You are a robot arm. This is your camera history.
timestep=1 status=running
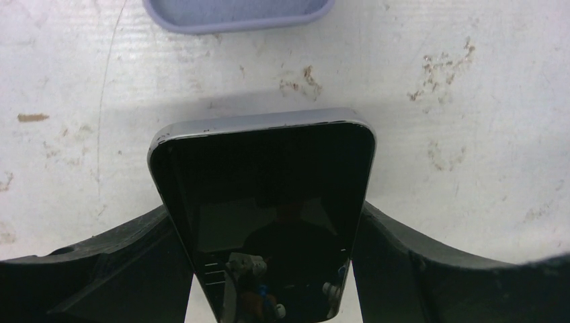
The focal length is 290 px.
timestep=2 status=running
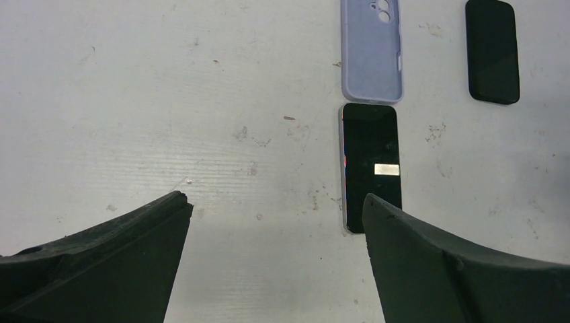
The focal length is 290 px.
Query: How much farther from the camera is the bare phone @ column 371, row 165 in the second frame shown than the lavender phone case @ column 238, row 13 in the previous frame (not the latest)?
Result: 0.208 metres.
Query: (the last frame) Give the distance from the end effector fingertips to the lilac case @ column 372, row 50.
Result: Approx. 0.281 metres.
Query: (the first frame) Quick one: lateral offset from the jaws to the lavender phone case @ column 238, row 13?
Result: Left by 0.014 metres.
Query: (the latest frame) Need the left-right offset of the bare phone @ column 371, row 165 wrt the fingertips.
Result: Right by 0.102 metres.
